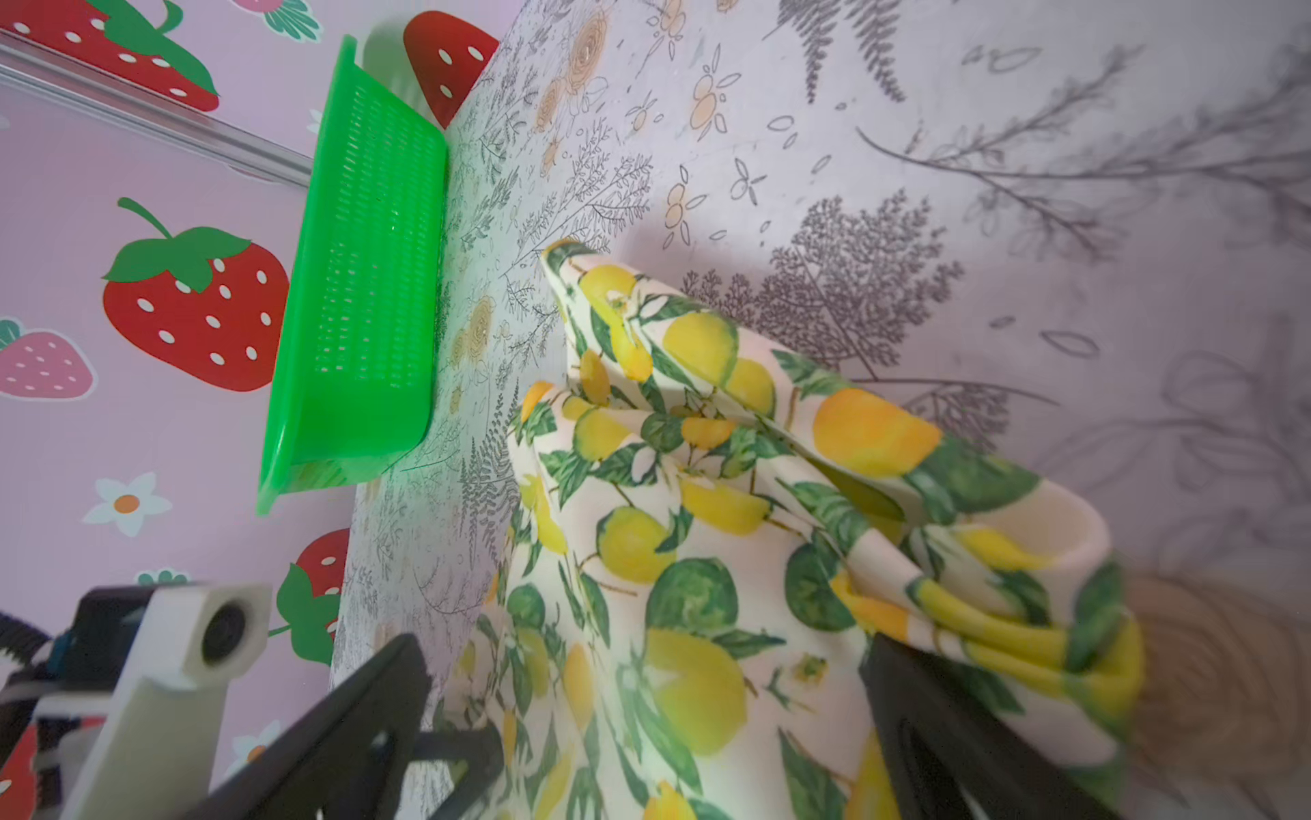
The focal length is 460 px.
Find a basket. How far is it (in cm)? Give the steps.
Pixel: (352, 374)
Edges: (293, 273), (436, 294)
Span in the image = √((436 - 293)² + (294 - 273)²) = 145 px
Real span ≈ 10.6 cm
Depth = focal length · real span / span in the image = 460 · 10.6 / 145 = 33.6 cm
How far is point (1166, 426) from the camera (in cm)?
7.5
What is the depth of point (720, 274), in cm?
15.6
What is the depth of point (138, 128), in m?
0.528
